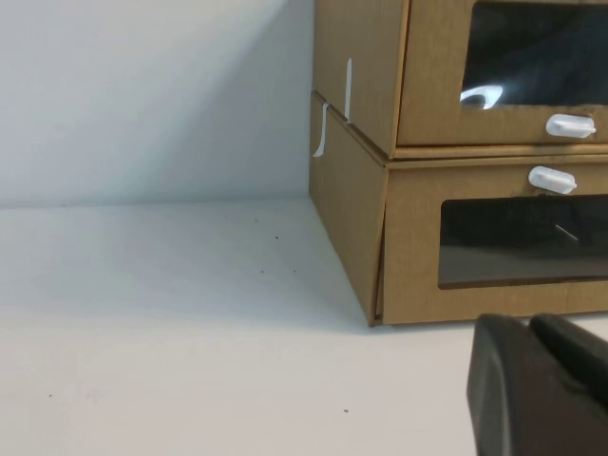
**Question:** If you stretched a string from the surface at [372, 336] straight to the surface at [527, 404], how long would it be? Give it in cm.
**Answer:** 39.4cm

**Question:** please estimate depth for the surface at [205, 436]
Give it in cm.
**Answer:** 36.4cm

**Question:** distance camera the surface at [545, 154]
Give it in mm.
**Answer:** 437mm

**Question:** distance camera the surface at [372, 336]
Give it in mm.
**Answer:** 471mm

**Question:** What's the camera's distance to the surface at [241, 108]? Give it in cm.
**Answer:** 71.8cm

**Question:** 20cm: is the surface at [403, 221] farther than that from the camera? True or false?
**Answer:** true

